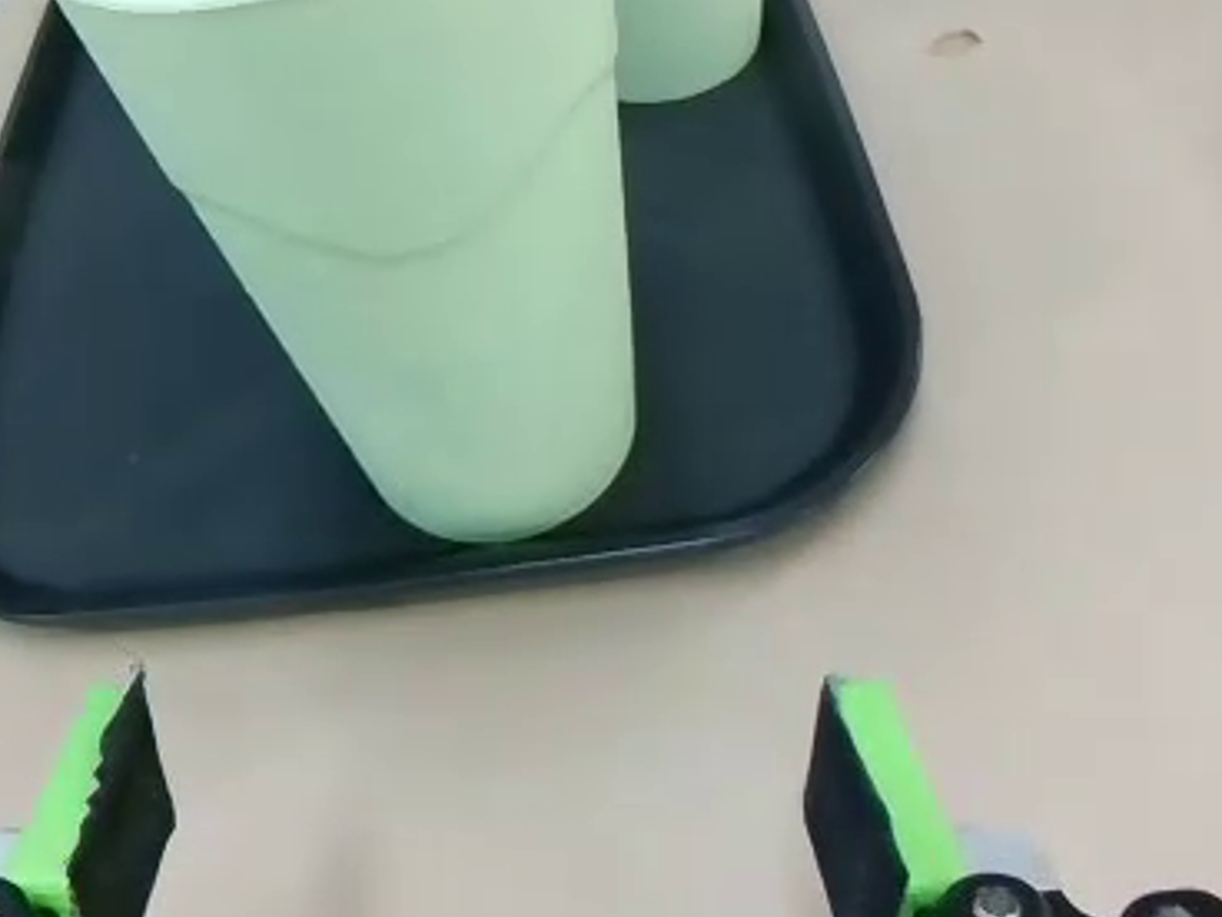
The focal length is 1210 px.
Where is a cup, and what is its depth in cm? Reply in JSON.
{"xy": [320, 78], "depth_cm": 14.8}
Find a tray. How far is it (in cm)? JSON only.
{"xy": [121, 460], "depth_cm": 30.4}
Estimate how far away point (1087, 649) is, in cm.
22.6
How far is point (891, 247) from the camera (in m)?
0.276
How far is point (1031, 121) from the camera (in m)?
0.312
